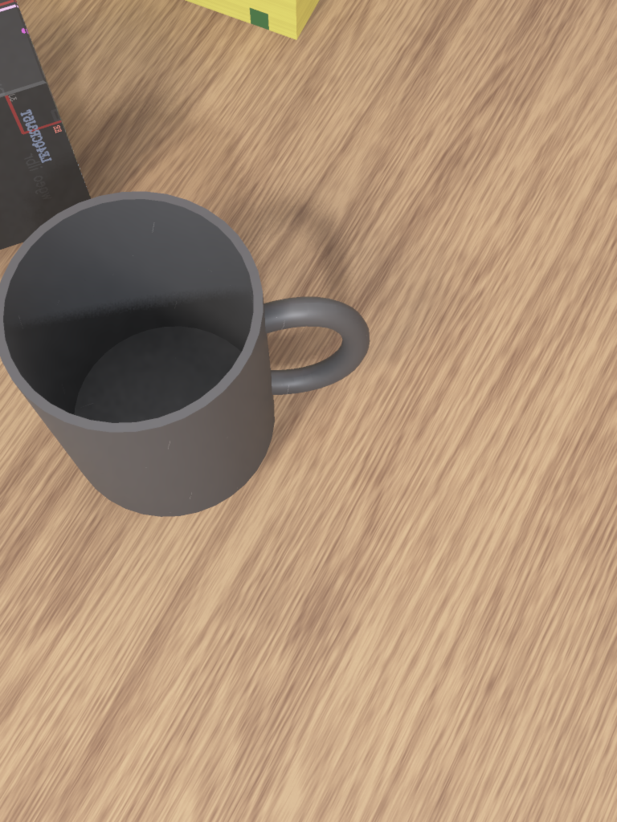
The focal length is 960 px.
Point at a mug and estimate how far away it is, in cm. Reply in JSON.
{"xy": [155, 346], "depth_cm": 40.3}
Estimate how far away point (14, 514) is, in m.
0.381
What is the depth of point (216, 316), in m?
0.386
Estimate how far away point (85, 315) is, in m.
0.368
